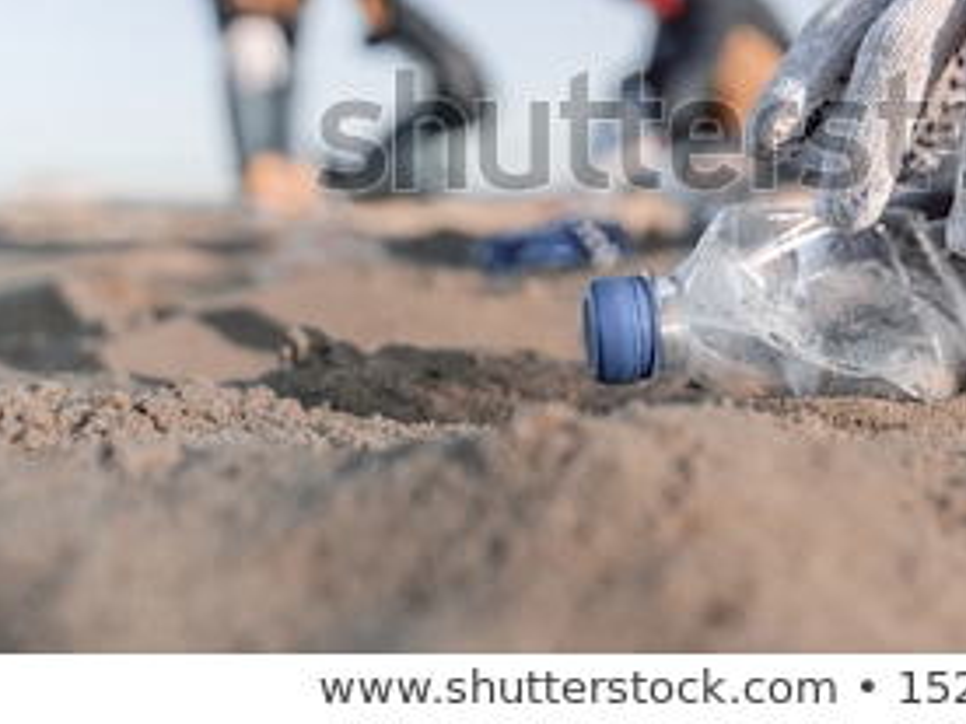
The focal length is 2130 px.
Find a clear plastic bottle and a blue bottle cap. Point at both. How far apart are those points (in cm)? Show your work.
Clear plastic bottle: at (859, 302), depth ~ 68.7 cm
Blue bottle cap: at (621, 330), depth ~ 62.8 cm
Difference in the image plane ~ 7.3 cm
Depth difference = 68.7 - 62.8 = 5.9 cm
Total distance = sqrt(difference in the image plane**2 + depth difference**2) = sqrt(7.3**2 + 5.9**2) = 9.4 cm
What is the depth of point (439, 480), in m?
0.541
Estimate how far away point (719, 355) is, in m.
0.666
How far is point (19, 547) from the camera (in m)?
0.535
